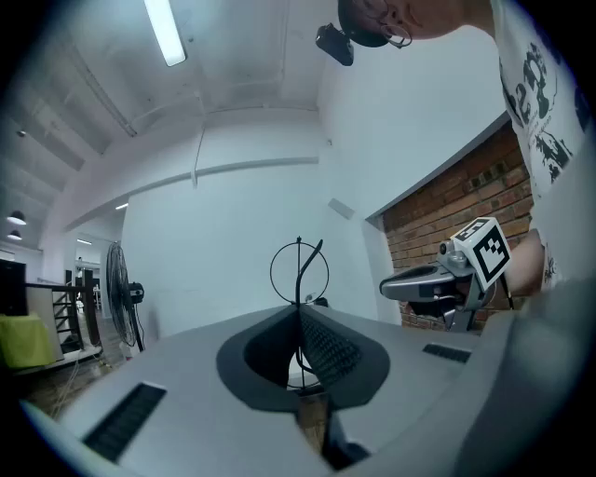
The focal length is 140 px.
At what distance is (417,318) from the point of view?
0.733 meters

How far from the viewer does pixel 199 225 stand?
1164mm

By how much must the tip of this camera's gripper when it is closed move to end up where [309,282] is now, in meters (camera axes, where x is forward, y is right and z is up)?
(1.025, 0.090, -0.324)

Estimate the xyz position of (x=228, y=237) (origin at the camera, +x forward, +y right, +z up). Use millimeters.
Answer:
(1165, -610, 4)

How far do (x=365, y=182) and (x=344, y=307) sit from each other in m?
1.082

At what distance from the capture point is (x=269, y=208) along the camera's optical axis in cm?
128.4

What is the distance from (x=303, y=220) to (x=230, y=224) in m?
0.666

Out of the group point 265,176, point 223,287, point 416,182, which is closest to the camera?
point 416,182

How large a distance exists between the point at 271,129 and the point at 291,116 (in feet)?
1.562

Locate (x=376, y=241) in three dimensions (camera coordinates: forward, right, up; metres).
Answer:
(1.126, 0.683, -0.037)

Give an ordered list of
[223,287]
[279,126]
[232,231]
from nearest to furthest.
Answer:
[223,287]
[232,231]
[279,126]

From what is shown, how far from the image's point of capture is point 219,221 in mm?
1196

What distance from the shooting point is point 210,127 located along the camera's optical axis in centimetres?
150.0

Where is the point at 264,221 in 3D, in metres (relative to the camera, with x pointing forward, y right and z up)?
(1.241, -0.305, 0.147)

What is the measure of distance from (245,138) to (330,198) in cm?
128.2

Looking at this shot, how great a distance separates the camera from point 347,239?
129.0 cm

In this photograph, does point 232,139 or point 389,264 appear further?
point 232,139

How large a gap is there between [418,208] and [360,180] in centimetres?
52.7

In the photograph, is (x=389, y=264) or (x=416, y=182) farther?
(x=389, y=264)

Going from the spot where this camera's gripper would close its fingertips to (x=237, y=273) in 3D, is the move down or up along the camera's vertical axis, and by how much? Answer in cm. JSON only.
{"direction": "down", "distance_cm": 24.4}

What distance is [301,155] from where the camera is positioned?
146.1cm

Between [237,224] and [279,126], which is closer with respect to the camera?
[237,224]

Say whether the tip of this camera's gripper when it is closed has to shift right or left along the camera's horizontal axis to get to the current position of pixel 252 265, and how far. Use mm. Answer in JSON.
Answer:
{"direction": "left", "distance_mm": 382}

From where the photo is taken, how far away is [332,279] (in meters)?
1.165

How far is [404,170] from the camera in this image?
682 millimetres

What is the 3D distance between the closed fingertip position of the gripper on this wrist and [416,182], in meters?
0.920

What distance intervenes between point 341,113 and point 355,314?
6.637 feet
